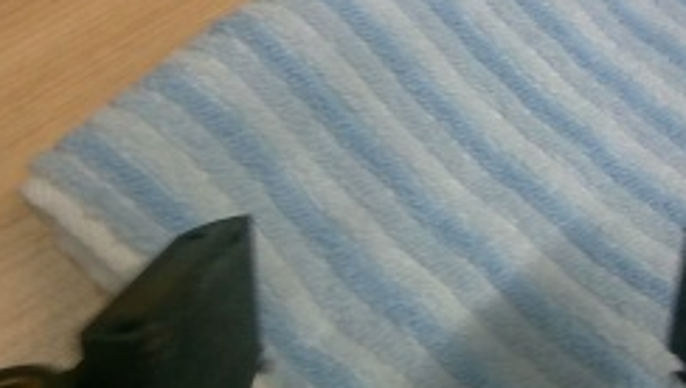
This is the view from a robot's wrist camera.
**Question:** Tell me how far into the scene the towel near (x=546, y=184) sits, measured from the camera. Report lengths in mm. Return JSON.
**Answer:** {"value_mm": 147}

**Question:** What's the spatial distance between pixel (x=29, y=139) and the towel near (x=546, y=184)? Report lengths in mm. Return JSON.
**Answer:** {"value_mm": 118}

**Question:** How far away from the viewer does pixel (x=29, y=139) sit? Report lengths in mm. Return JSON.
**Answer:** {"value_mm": 142}

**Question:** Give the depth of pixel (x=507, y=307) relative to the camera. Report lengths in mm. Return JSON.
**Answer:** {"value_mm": 133}

